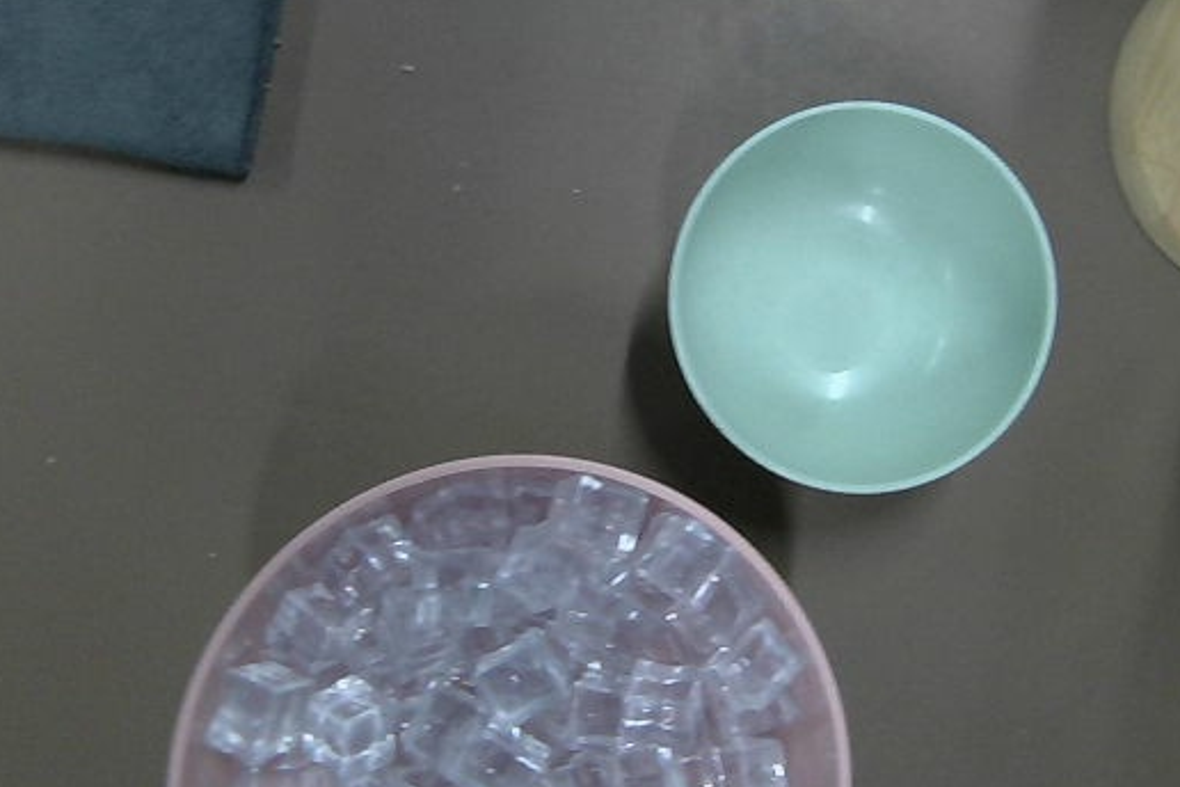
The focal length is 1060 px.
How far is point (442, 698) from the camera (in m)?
0.341
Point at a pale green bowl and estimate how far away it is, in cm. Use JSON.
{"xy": [863, 296], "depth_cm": 41.0}
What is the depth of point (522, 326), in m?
0.409
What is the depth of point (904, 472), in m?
0.368
